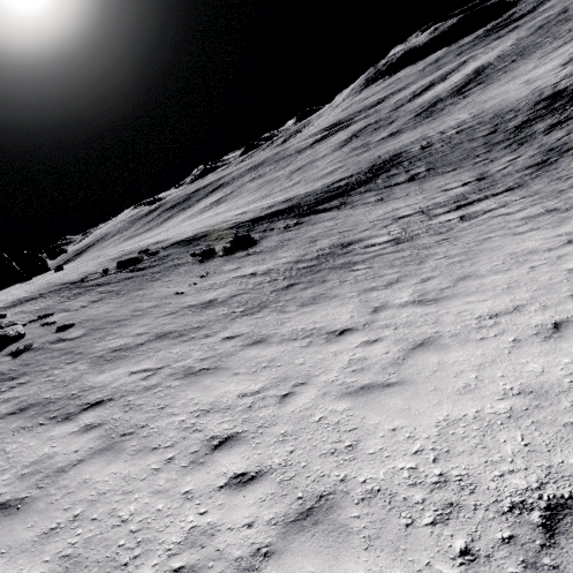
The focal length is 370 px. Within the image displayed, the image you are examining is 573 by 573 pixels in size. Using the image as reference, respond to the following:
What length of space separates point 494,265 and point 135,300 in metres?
15.1

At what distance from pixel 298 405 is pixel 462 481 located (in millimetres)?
2889

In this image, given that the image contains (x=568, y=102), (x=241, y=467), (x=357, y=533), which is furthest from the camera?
(x=568, y=102)

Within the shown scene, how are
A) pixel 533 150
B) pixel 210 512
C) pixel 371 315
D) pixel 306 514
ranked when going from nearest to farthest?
pixel 306 514, pixel 210 512, pixel 371 315, pixel 533 150

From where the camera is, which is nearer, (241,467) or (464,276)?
(241,467)

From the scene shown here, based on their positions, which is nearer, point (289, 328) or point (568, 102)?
point (289, 328)

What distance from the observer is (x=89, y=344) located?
12.9m

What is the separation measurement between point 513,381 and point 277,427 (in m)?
3.48

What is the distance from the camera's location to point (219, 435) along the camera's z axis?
582cm

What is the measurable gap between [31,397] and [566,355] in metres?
11.5

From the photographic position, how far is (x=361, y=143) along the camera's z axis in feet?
182

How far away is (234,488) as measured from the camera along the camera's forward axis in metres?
4.55

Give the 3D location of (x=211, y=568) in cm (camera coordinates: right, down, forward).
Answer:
(-75, 280, 349)

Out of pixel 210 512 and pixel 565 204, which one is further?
pixel 565 204

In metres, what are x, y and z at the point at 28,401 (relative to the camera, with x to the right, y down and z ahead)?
(-6.57, 2.94, 9.00)

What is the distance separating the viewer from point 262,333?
10051mm

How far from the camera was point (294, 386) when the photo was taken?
22.4 ft

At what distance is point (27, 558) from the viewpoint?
13.7ft

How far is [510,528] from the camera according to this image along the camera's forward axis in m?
3.17

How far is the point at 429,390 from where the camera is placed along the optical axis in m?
5.57

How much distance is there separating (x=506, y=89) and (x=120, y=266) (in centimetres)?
4450

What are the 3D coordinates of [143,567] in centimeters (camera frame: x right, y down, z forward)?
(-152, 298, 370)

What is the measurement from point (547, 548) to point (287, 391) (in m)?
4.32
